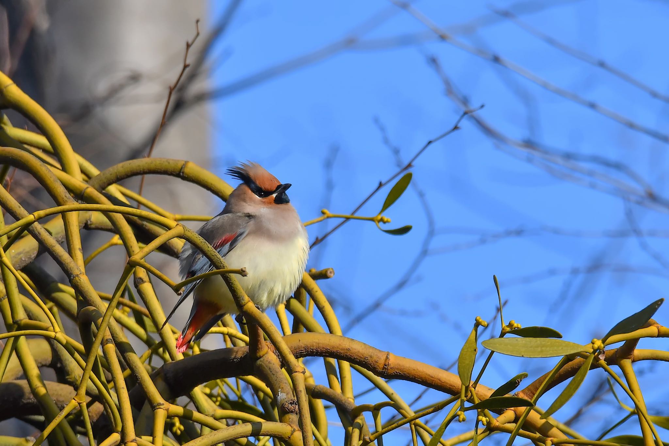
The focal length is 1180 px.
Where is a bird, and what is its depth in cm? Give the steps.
Pixel: (246, 247)
Edges: (183, 351), (286, 182)
Size in pixels = √((286 − 183)² + (351 − 182)²) = 198 px
Physical size ≈ 15.5 cm
Distance from the camera = focal length × physical size / size in pixels = 1180 × 15.5 / 198 = 92.4 cm
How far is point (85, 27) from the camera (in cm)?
135.6
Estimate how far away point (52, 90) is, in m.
1.350
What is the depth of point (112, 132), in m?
1.348
